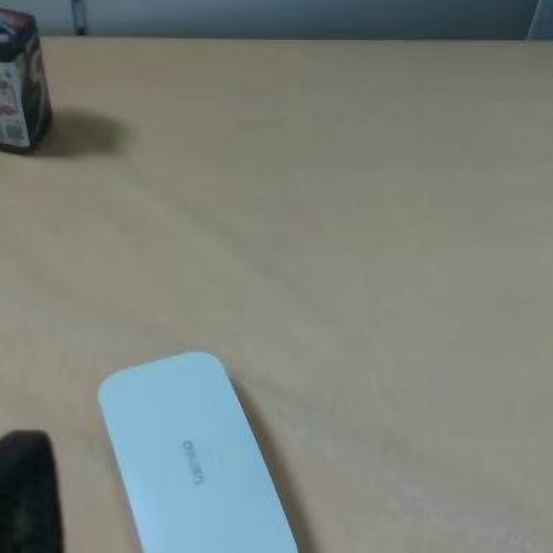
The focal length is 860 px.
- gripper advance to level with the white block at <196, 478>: 0.212 metres.
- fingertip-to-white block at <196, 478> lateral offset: Left by 0.066 metres.
